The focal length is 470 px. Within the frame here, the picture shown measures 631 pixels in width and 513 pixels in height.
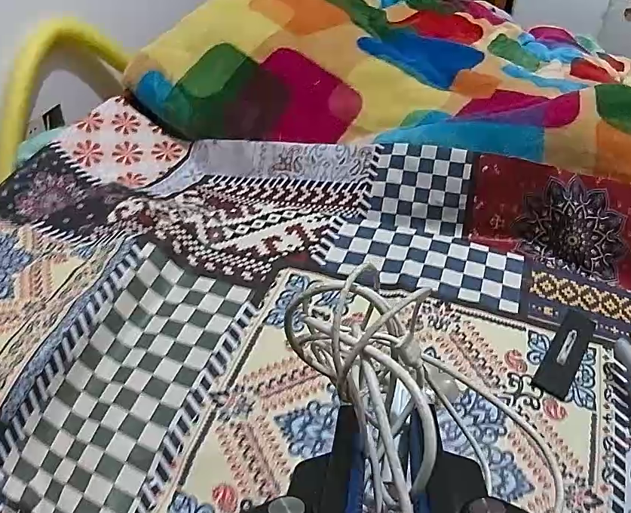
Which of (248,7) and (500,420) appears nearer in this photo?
(500,420)

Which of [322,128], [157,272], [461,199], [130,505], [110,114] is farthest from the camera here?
[110,114]

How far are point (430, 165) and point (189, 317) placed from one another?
266 millimetres

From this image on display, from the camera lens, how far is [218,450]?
234 mm

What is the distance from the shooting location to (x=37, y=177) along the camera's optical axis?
46.7 cm

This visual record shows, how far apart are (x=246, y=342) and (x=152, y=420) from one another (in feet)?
0.255

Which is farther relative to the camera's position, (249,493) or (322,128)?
(322,128)

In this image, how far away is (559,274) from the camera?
0.318 metres

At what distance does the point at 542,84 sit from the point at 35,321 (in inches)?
24.17

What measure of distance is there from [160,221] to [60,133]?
282 mm

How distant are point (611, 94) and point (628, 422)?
1.179ft

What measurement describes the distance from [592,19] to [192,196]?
73.60 inches

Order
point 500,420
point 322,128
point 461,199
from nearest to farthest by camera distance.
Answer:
point 500,420 < point 461,199 < point 322,128

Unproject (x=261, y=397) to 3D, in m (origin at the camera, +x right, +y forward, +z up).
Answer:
(-0.033, 0.259, -0.080)

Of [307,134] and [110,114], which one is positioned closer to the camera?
[307,134]

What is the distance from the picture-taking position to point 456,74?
0.552 metres

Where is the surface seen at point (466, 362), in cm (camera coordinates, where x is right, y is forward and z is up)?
(9.1, 26.7, -6.4)

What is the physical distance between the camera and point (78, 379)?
26.6cm

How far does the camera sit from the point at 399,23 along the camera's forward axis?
708 millimetres

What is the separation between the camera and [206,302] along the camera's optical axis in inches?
12.47

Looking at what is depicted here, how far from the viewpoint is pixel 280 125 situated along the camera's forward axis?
529 mm

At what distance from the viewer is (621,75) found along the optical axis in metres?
0.771

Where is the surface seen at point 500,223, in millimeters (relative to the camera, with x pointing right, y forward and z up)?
(174, 417, 34)
